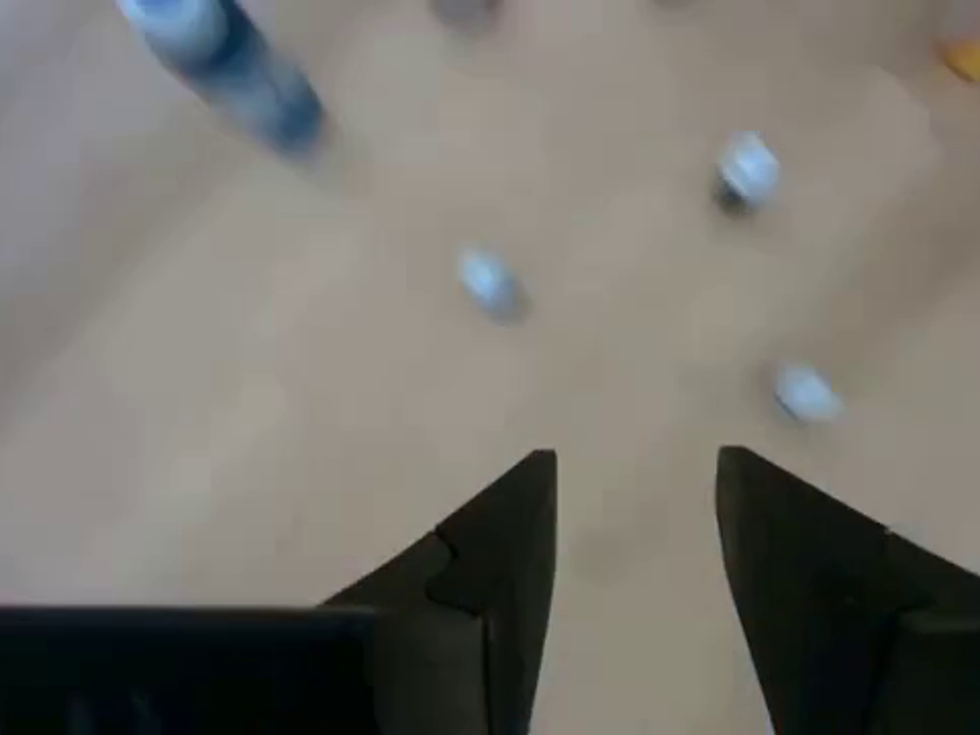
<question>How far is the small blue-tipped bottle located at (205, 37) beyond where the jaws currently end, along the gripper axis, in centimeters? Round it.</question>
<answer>16 centimeters</answer>
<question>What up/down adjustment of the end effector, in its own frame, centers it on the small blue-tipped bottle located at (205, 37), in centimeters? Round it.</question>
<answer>9 centimeters up</answer>
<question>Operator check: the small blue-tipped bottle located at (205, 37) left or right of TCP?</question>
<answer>left</answer>
